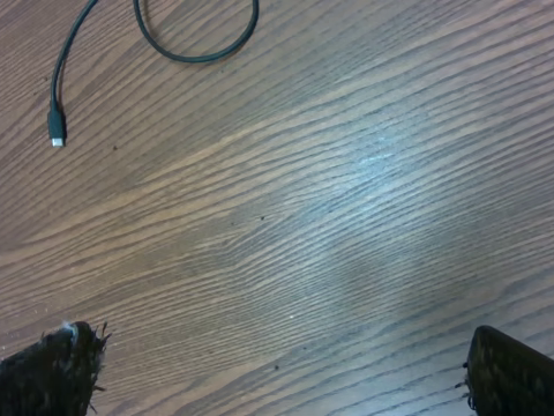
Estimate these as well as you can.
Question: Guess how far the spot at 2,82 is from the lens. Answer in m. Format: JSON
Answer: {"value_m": 0.366}

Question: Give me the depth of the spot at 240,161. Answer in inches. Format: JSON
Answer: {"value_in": 11.1}

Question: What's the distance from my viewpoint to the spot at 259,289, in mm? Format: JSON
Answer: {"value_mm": 277}

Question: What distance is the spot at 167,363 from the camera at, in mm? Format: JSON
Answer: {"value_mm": 301}

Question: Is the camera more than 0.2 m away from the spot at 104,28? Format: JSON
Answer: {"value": true}

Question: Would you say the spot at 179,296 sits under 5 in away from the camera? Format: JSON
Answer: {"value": false}

